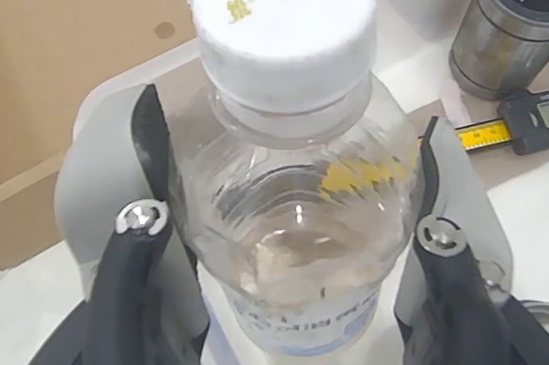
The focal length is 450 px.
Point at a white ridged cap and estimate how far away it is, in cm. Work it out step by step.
Pixel: (285, 14)
Edges: (196, 27), (374, 27)
Size in pixels = 374 − 196 = 178 px
Real size ≈ 3.2 cm
Distance = focal length × real size ÷ size in pixels = 450 × 3.2 ÷ 178 = 8.1 cm
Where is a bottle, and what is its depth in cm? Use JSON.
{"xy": [297, 155], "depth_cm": 9.8}
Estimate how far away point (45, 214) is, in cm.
20.9
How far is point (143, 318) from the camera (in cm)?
7.8
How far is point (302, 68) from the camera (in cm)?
7.8
